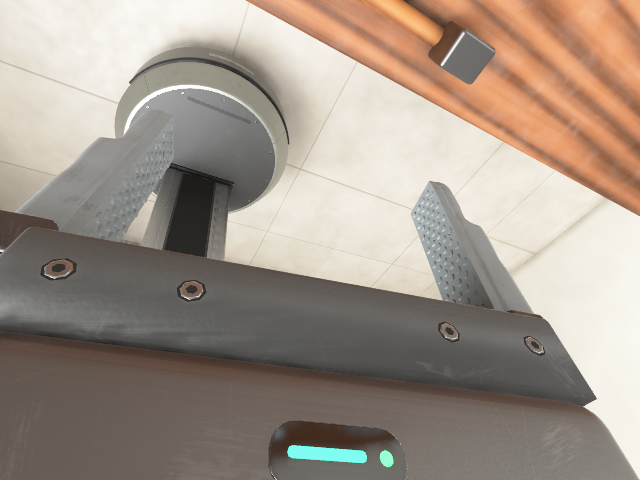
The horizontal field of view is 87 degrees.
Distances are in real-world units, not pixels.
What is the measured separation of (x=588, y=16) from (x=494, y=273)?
622 millimetres

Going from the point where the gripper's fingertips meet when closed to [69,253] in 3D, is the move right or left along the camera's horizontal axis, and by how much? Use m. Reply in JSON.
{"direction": "left", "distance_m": 0.036}

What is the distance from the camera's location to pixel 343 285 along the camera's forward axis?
0.070 m

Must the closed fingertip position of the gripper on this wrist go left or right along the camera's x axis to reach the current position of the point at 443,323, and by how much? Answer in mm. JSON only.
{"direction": "right", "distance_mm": 32}

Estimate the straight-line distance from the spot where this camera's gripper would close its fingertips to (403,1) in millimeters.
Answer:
422

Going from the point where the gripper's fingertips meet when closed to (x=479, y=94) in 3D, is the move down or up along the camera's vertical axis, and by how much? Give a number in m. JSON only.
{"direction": "up", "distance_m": 0.212}

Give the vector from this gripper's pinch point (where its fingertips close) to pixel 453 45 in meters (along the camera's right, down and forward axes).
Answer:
(0.182, -0.225, 0.295)

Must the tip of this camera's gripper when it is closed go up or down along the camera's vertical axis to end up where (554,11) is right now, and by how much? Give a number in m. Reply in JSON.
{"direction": "up", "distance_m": 0.301}

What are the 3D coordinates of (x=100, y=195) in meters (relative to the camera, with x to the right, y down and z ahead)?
(-0.057, -0.012, 0.088)

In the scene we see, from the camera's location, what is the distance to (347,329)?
0.203ft

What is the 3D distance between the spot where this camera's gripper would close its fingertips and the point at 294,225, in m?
1.564

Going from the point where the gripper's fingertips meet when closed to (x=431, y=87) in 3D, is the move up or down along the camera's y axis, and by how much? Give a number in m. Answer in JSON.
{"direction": "up", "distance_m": 0.215}

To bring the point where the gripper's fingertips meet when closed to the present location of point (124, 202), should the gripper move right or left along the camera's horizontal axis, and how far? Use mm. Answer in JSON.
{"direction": "left", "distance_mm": 52}

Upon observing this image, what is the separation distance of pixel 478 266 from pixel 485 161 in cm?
169.5

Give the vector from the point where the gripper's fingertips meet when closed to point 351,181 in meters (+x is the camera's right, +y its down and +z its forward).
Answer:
(0.153, -0.241, 1.416)

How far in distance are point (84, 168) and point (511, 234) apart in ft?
7.404

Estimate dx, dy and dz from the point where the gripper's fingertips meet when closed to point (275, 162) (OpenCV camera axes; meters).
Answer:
(-0.146, -0.234, 1.002)

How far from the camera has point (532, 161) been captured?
163.4 cm

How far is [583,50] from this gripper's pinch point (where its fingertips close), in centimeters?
63.5

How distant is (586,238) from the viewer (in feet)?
6.346
